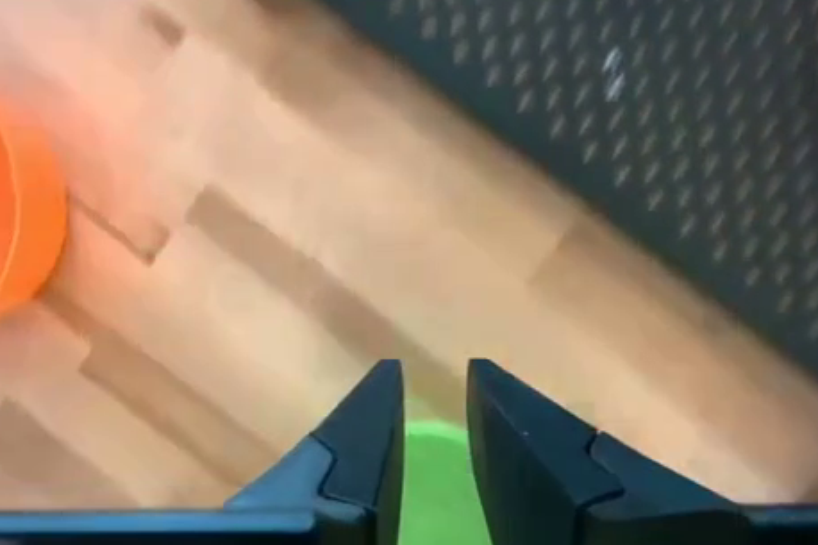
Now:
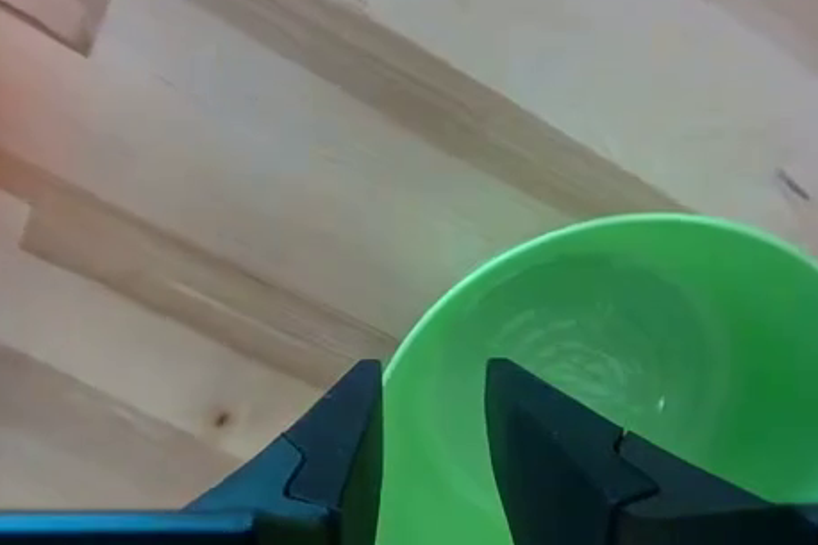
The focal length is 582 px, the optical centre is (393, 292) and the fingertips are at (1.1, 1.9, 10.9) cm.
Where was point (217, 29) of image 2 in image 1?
[230, 263]
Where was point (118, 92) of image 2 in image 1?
[163, 288]
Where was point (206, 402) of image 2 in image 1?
[173, 493]
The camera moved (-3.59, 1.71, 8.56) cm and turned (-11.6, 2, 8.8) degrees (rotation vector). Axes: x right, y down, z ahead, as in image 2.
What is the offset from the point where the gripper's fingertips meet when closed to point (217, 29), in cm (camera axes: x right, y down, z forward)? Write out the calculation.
Same point in image 1: (230, 263)
Lens distortion: small
With the camera's turn undone = (230, 263) rotated by (11.6, -2, -8.8) degrees = (191, 170)
Disparity in y = 170 - 29 = 141 px
Pixels from centre = 170 - 292 = -122 px
Depth = (focal length * move down - pixels from centre * move ahead) / disparity = (582 * 1.71 - (-122) * 8.56) / 141 = (995.22 - (-1044.32)) / 141 = 2039.54 / 141 = 14.5 cm
Right of the camera = (x - centre x) * depth / focal length = (217 - 393) * 14.5 / 582 = -4.4 cm
Down from the camera = (y - centre y) * depth / focal length = (29 - 292) * 14.5 / 582 = -6.6 cm
Offset = (right, down, depth) - fingertips = (-4.4, -6.6, 14.5) - (1.1, 1.9, 10.9) = (-5.5, -8.5, 3.6) cm
Between the fingers? no
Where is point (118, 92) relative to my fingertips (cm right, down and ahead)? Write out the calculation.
Same point in image 1: (163, 288)
Lens distortion: small
With the camera's turn undone = (163, 288) rotated by (11.6, -2, -8.8) degrees = (128, 206)
Disparity in y = 206 - 92 = 114 px
Pixels from centre = 206 - 292 = -86 px
Depth = (focal length * move down - pixels from centre * move ahead) / disparity = (582 * 1.71 - (-86) * 8.56) / 114 = (995.22 - (-736.16)) / 114 = 1731.38 / 114 = 15.2 cm
Right of the camera = (x - centre x) * depth / focal length = (118 - 393) * 15.2 / 582 = -7.2 cm
Down from the camera = (y - centre y) * depth / focal length = (92 - 292) * 15.2 / 582 = -5.2 cm
Offset = (right, down, depth) - fingertips = (-7.2, -5.2, 15.2) - (1.1, 1.9, 10.9) = (-8.3, -7.1, 4.3) cm
Between the fingers? no
